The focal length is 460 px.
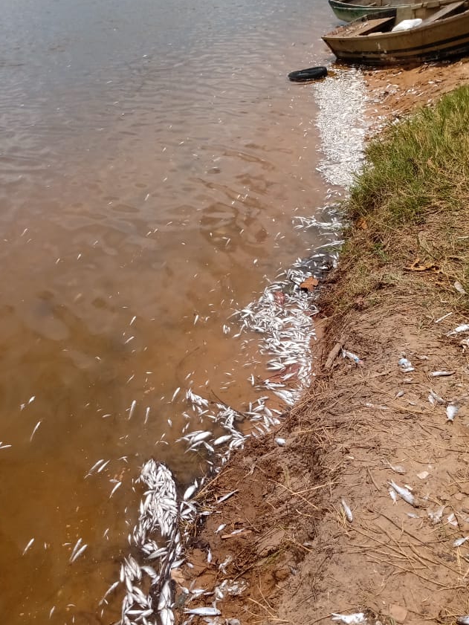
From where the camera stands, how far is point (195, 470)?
4.81 metres

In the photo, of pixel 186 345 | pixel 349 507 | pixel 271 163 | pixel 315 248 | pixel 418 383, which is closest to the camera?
pixel 349 507

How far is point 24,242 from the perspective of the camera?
345 inches

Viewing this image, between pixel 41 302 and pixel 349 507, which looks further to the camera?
pixel 41 302

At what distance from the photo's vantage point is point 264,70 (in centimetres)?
1711

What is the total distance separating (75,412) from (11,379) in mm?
1177

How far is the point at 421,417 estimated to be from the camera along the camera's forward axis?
161 inches

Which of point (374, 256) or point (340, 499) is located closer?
point (340, 499)

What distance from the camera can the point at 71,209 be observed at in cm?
972

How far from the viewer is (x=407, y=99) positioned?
1306 cm

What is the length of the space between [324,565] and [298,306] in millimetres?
4085

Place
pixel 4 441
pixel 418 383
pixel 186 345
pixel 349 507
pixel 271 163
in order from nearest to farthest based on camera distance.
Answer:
pixel 349 507 → pixel 418 383 → pixel 4 441 → pixel 186 345 → pixel 271 163

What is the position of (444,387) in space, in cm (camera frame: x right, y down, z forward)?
(194, 70, 429)

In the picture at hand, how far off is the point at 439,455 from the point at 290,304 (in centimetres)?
356

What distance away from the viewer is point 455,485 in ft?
11.4

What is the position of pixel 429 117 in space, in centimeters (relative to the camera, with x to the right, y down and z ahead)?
(375, -374, 917)

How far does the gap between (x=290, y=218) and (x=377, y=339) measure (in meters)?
4.34

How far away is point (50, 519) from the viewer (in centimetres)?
450

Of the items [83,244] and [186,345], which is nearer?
[186,345]

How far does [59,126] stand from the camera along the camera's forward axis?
13896 millimetres

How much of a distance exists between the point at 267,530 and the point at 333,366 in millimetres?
2148

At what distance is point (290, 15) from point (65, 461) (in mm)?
25615

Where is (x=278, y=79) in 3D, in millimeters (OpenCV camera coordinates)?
(1507, -8125, 16417)
